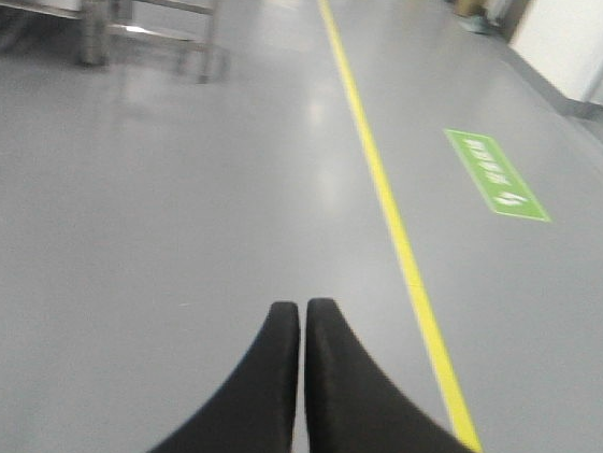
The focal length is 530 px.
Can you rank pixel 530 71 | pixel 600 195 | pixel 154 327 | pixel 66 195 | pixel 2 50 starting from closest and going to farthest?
pixel 154 327, pixel 66 195, pixel 2 50, pixel 600 195, pixel 530 71

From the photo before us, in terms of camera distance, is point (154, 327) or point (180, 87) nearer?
point (154, 327)

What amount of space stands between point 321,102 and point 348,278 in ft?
4.32

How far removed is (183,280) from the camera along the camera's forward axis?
1497mm

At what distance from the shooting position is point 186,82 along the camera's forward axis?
99.78 inches

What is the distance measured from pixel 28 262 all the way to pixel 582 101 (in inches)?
129.75

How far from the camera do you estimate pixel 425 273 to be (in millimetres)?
1776

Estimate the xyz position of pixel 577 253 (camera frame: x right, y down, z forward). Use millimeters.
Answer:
(1089, 105, 2110)

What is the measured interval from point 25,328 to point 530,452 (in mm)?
1237

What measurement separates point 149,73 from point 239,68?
50.7cm

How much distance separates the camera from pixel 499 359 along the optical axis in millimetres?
1544

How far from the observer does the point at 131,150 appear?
1958 mm

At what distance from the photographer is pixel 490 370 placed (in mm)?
1501

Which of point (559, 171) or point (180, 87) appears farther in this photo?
point (559, 171)

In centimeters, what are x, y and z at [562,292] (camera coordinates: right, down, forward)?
(91.4, 22.9, 188.1)

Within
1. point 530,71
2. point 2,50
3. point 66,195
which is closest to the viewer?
point 66,195

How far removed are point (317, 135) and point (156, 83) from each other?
78.9 centimetres

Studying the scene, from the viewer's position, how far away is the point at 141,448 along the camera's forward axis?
1.10 metres

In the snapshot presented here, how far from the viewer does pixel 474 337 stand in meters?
1.59

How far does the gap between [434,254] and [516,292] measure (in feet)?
0.96

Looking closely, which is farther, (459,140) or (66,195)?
(459,140)

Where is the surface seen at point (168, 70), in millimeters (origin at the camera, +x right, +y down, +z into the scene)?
(-655, -767, 2589)

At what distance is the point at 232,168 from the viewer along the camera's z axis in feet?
6.63
